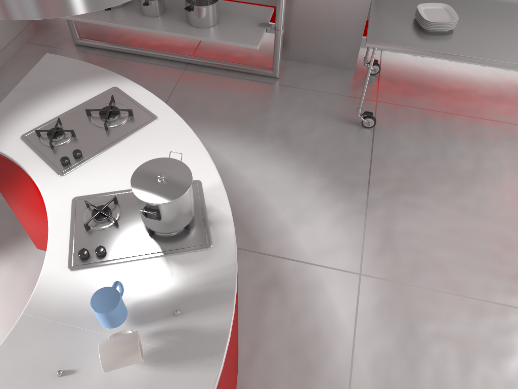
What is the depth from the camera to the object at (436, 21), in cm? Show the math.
Edge pixels: (415, 18), (458, 18)
True size across the line of sight: about 26.5 cm
Size in pixels = 458 - 415 = 43 px
Focal length: about 450 px
Distance = focal length * true size / size in pixels = 450 * 26.5 / 43 = 277.3 cm
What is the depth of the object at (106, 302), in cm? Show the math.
Edge pixels: (102, 287), (120, 325)
True size across the line of sight: about 11.8 cm
Size in pixels = sqrt((120 - 102)^2 + (325 - 287)^2) = 42 px
Distance = focal length * true size / size in pixels = 450 * 11.8 / 42 = 126.4 cm
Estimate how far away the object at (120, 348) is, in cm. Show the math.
Edge pixels: (99, 356), (141, 343)
True size across the line of sight: about 11.7 cm
Size in pixels = sqrt((141 - 99)^2 + (356 - 343)^2) = 44 px
Distance = focal length * true size / size in pixels = 450 * 11.7 / 44 = 119.7 cm
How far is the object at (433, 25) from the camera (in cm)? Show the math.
Edge pixels: (417, 21), (457, 21)
True size across the line of sight: about 24.6 cm
Size in pixels = 457 - 417 = 40 px
Distance = focal length * true size / size in pixels = 450 * 24.6 / 40 = 276.8 cm
